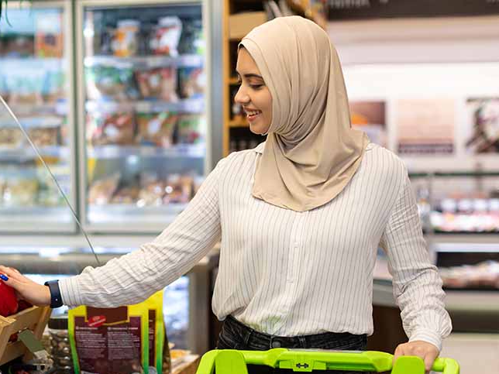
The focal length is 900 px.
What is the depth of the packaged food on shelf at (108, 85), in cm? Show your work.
Edge pixels: (86, 83), (136, 83)
Physical size ≈ 33.0 cm
Apparent size = 136 - 86 = 50 px
Distance = focal length · physical size / apparent size = 900 · 33.0 / 50 = 594.0 cm
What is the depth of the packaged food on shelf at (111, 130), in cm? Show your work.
Edge pixels: (86, 128), (135, 128)
Physical size ≈ 32.8 cm
Apparent size = 135 - 86 = 49 px
Distance = focal length · physical size / apparent size = 900 · 32.8 / 49 = 602.4 cm
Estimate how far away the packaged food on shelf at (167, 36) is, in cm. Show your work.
Edge pixels: (166, 16), (166, 55)
Physical size ≈ 25.3 cm
Apparent size = 55 - 16 = 39 px
Distance = focal length · physical size / apparent size = 900 · 25.3 / 39 = 583.8 cm
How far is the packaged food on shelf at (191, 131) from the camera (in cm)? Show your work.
Edge pixels: (175, 129), (204, 129)
Physical size ≈ 19.7 cm
Apparent size = 204 - 175 = 29 px
Distance = focal length · physical size / apparent size = 900 · 19.7 / 29 = 611.4 cm
